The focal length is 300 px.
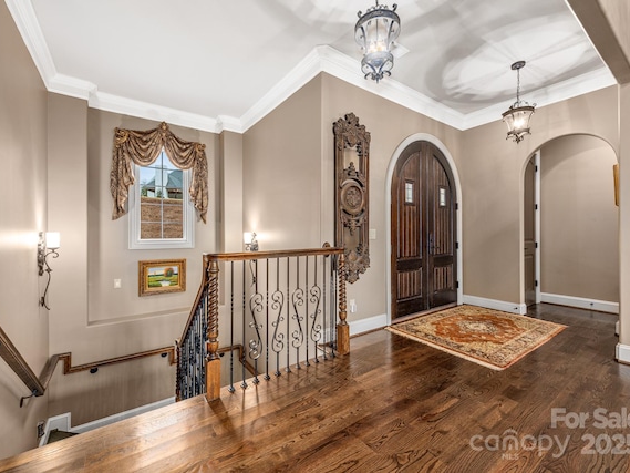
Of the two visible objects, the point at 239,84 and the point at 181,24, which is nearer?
the point at 181,24

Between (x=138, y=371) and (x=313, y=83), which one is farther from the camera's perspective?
(x=138, y=371)

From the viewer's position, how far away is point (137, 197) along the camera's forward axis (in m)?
4.53

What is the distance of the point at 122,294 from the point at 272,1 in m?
4.23

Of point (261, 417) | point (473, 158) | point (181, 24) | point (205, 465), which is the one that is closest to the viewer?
point (205, 465)

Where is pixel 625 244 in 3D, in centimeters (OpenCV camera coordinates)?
(276, 7, 267)

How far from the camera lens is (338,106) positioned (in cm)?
333

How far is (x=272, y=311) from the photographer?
401 cm

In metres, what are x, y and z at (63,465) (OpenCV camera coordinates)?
(-1.26, 1.15, 1.46)

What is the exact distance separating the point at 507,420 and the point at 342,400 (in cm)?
104

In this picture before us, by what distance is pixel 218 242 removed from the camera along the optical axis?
520 centimetres

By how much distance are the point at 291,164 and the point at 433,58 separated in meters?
1.97

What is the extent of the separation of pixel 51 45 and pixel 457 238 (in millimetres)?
5736

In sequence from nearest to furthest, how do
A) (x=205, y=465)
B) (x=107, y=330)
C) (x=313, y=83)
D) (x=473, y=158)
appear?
1. (x=205, y=465)
2. (x=313, y=83)
3. (x=107, y=330)
4. (x=473, y=158)

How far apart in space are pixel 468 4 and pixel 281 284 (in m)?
3.37

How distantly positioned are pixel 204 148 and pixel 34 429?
417 centimetres

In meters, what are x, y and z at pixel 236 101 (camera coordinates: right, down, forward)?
(-1.17, -2.00, 4.37)

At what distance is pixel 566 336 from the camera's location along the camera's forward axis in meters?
3.39

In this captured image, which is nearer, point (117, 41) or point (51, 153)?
point (117, 41)

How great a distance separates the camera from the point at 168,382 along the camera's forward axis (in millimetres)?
4555

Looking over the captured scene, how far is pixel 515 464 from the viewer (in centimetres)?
152

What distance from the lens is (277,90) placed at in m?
3.94

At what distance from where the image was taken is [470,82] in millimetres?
3842
